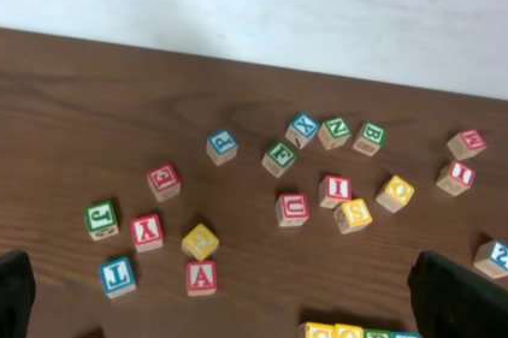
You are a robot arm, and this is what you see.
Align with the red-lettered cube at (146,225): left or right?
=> Left.
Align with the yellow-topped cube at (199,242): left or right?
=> Left.
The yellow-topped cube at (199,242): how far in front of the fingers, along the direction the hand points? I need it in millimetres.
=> 262 mm.
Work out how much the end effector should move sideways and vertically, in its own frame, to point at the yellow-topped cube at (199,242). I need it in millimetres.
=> Left: 22 mm, down: 222 mm.
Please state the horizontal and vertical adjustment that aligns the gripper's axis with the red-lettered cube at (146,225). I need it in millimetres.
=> Left: 81 mm, down: 207 mm.
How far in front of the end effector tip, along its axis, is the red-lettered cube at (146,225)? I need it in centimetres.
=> 27.2 cm.
